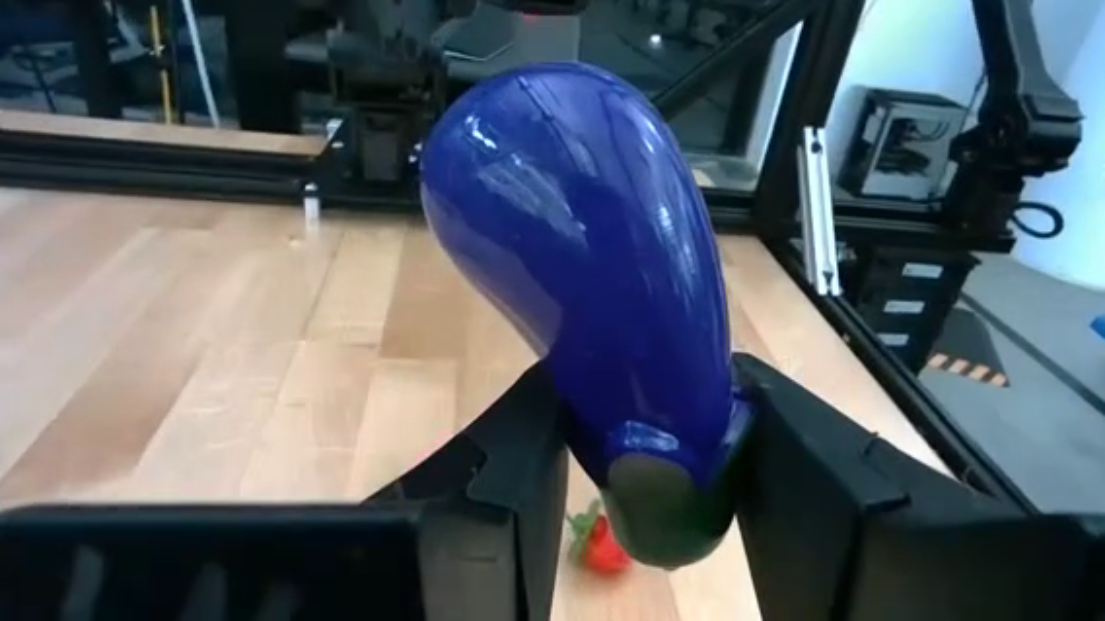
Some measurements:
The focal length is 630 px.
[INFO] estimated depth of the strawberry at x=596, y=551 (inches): 10.3
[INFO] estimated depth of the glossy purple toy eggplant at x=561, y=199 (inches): 3.2
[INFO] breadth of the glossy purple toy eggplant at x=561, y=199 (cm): 2.9
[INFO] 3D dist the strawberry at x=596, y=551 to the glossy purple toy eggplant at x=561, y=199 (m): 0.220
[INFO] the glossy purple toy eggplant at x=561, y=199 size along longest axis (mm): 63
